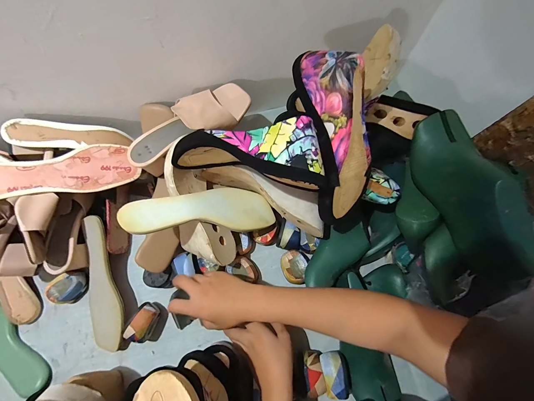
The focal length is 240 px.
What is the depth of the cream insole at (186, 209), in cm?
39.8
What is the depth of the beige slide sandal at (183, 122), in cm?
44.3
